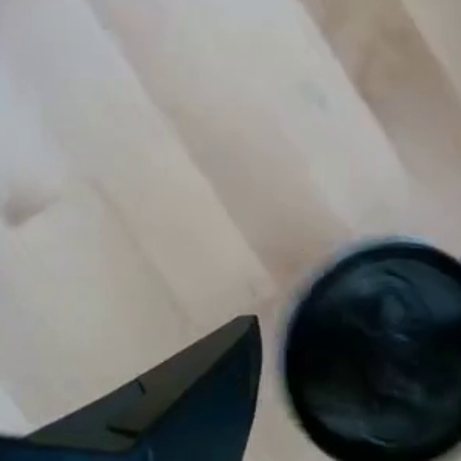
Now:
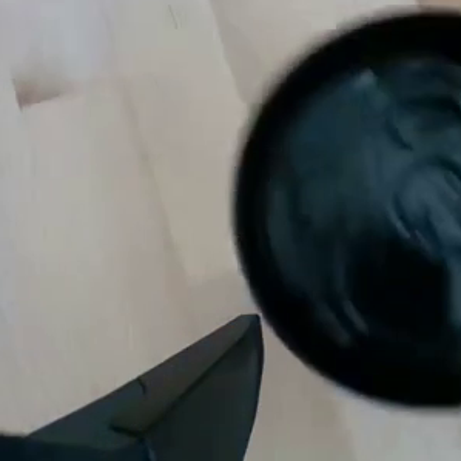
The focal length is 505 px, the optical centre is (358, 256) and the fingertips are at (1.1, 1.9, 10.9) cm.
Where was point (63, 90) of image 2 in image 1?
[46, 202]
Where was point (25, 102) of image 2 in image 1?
[15, 223]
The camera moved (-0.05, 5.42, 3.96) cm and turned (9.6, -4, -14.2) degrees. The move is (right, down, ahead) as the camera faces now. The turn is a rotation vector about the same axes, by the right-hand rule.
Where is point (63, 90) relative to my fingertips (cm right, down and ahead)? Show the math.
Match in image 1: (46, 202)
Lens distortion: small
Without the rotation = (46, 202) rotated by (-9.6, 4, 14.2) degrees = (108, 220)
Disparity in y = 220 - 90 = 130 px
Pixels from centre = 220 - 256 = -36 px
Depth = (focal length * move down - pixels from centre * move ahead) / disparity = (505 * 5.42 - (-36) * 3.96) / 130 = (2737.1 - (-142.56)) / 130 = 2879.66 / 130 = 22.2 cm
Right of the camera ~ -13.1 cm
Down from the camera ~ -7.4 cm
Offset = (right, down, depth) - fingertips = (-13.1, -7.4, 22.2) - (1.1, 1.9, 10.9) = (-14.2, -9.3, 11.3) cm
Between the fingers? no
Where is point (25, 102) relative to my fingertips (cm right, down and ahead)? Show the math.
Match in image 1: (15, 223)
Lens distortion: small
Without the rotation = (15, 223) rotated by (-9.6, 4, 14.2) degrees = (74, 232)
Disparity in y = 232 - 102 = 130 px
Pixels from centre = 232 - 256 = -24 px
Depth = (focal length * move down - pixels from centre * move ahead) / disparity = (505 * 5.42 - (-24) * 3.96) / 130 = (2737.1 - (-95.04)) / 130 = 2832.14 / 130 = 21.8 cm
Right of the camera ~ -14.6 cm
Down from the camera ~ -6.7 cm
Offset = (right, down, depth) - fingertips = (-14.6, -6.7, 21.8) - (1.1, 1.9, 10.9) = (-15.7, -8.6, 10.9) cm
Between the fingers? no
